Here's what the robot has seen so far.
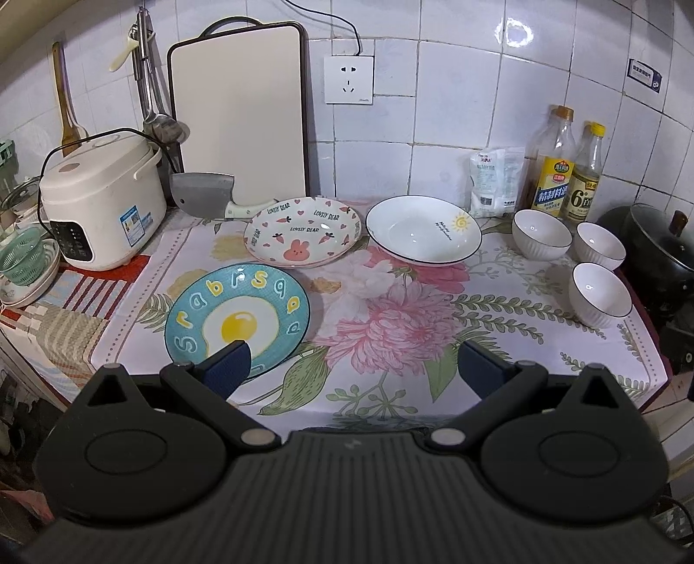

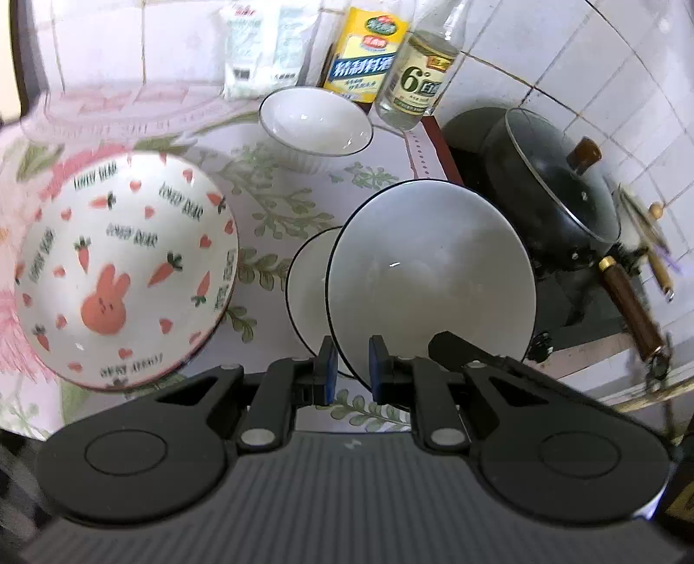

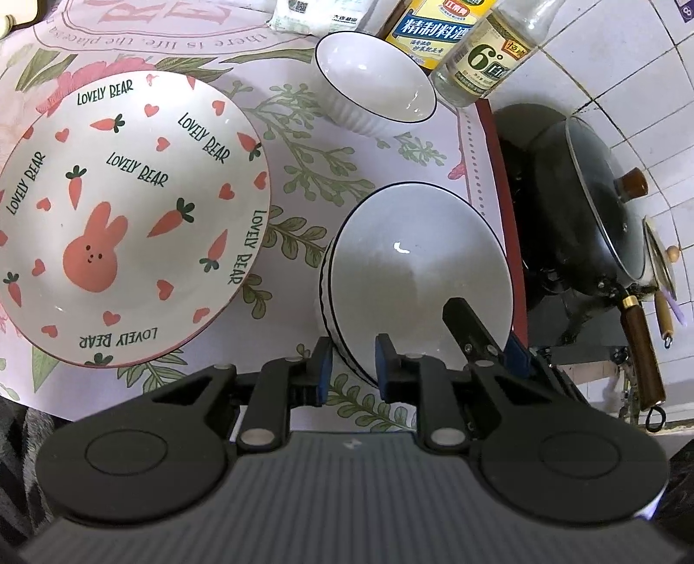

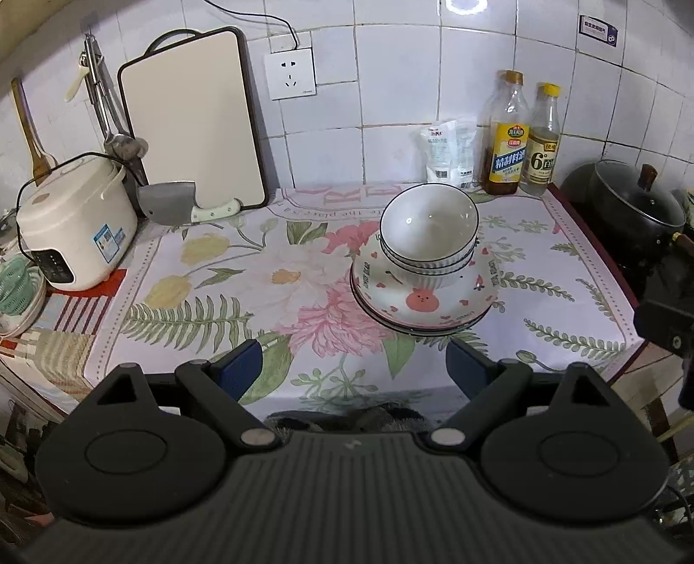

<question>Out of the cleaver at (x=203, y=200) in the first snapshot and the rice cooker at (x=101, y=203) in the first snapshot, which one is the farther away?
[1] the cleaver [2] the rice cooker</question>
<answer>[1] the cleaver</answer>
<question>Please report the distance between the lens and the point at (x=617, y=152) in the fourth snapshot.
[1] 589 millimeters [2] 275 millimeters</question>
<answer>[1] 589 millimeters</answer>
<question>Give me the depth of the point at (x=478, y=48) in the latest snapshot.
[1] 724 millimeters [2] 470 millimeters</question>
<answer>[2] 470 millimeters</answer>
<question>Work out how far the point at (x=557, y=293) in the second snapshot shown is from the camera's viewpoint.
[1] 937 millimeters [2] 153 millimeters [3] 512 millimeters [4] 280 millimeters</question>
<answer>[3] 512 millimeters</answer>
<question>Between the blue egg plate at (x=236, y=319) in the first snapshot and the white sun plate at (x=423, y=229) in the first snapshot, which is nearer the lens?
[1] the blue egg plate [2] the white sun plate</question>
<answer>[1] the blue egg plate</answer>
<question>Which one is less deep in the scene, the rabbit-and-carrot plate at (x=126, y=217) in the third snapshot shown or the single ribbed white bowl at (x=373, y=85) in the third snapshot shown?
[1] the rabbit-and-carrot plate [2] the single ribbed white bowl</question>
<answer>[1] the rabbit-and-carrot plate</answer>
